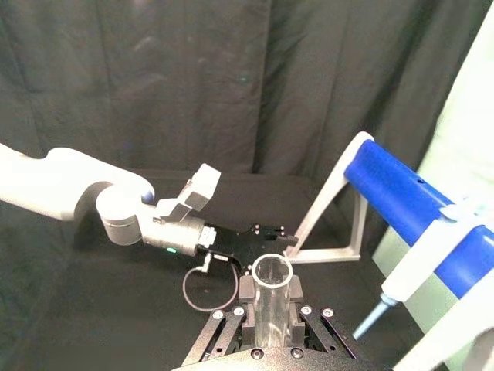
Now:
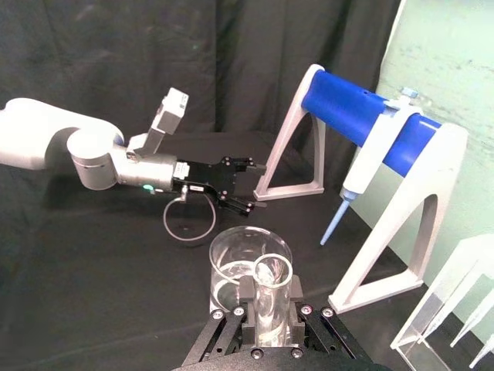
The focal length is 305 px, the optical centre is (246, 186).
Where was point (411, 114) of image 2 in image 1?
[474, 226]
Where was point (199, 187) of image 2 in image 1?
[223, 257]
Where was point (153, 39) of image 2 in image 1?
[200, 81]
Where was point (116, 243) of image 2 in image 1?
[134, 299]
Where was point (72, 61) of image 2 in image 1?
[121, 97]
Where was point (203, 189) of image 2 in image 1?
[227, 259]
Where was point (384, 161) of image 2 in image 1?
[435, 272]
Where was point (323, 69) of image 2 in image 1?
[371, 139]
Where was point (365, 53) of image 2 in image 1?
[421, 108]
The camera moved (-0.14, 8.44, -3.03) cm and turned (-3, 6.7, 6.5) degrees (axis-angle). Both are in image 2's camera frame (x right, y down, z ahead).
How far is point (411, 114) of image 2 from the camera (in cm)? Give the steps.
Same point in image 1: (474, 226)
Lens distortion: small
Corrected for the turn = (474, 226) rotated by (3, -6.7, -6.5) degrees = (424, 185)
Parallax in y = 185 - 114 = 71 px
Pixels from centre = 185 - 186 = -1 px
Depth = (focal length × move down - pixels from centre × move ahead) / parallax = (305 × 8.44 - (-1) × (-3.03)) / 71 = (2574.2 - 3.03) / 71 = 2571.17 / 71 = 36.2 cm
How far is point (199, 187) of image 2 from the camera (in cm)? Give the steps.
Same point in image 1: (223, 257)
Lens distortion: small
Corrected for the turn = (223, 257) rotated by (3, -6.7, -6.5) degrees = (195, 245)
Parallax in y = 245 - 187 = 58 px
Pixels from centre = 245 - 186 = 59 px
Depth = (focal length × move down - pixels from centre × move ahead) / parallax = (305 × 8.44 - 59 × (-3.03)) / 58 = (2574.2 - (-178.77)) / 58 = 2752.97 / 58 = 47.5 cm
